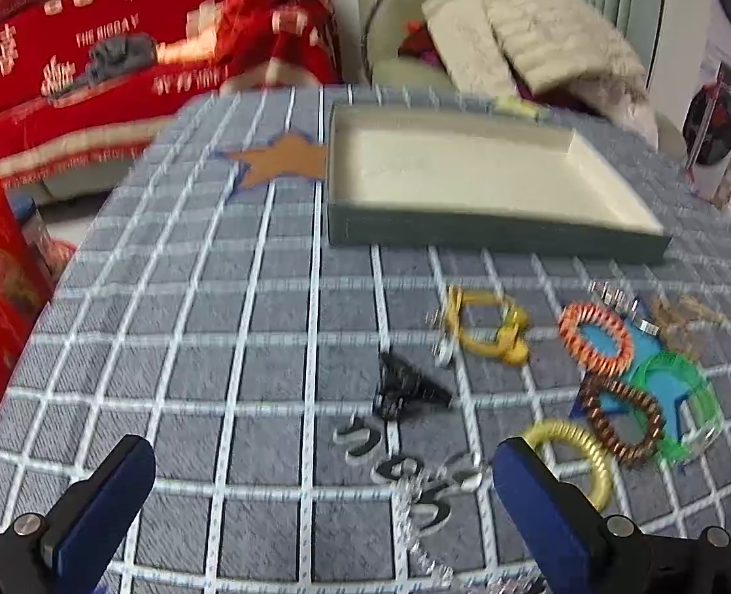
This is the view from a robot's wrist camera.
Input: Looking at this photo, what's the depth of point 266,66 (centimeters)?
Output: 88.0 cm
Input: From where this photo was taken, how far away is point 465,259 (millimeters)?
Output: 273 mm
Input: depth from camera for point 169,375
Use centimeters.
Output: 19.5 cm
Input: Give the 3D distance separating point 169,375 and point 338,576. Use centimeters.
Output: 13.4 cm
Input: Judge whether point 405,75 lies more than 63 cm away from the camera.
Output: yes
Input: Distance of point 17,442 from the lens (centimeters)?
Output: 15.0 cm
